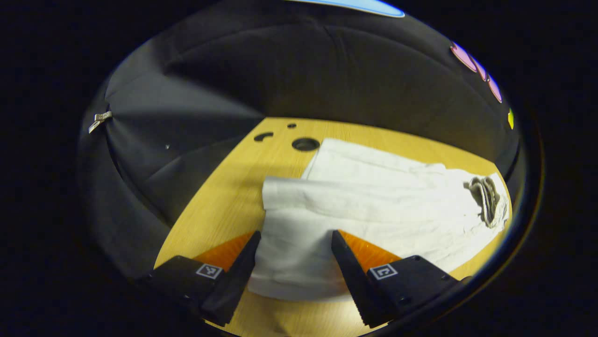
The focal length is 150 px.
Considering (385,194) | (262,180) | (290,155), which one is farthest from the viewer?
(290,155)

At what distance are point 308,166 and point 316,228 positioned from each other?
0.121 meters

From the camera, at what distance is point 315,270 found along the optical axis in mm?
115

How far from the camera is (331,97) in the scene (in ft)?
1.028

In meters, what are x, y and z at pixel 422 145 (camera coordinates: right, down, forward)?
(0.339, -0.079, 0.301)

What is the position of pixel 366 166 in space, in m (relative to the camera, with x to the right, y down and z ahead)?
(0.111, -0.009, 0.230)

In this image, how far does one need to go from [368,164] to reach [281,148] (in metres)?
0.169

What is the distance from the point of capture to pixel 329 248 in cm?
13.6

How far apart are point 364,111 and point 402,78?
0.146 metres

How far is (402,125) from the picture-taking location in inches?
12.77

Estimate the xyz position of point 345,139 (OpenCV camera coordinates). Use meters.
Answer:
(0.108, -0.083, 0.322)

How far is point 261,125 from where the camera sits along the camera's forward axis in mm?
396

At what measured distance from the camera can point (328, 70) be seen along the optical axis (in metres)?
0.245

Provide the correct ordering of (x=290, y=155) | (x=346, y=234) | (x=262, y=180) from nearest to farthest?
1. (x=346, y=234)
2. (x=262, y=180)
3. (x=290, y=155)

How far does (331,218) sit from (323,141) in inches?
7.18

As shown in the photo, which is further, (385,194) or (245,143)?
(245,143)

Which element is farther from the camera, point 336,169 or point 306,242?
point 336,169

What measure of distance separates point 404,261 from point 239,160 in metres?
0.292

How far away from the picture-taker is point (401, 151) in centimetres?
27.9

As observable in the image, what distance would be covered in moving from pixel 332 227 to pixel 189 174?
48.2 centimetres

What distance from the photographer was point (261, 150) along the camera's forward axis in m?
0.294

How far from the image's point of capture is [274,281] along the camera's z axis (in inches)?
4.13

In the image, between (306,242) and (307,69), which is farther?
(307,69)
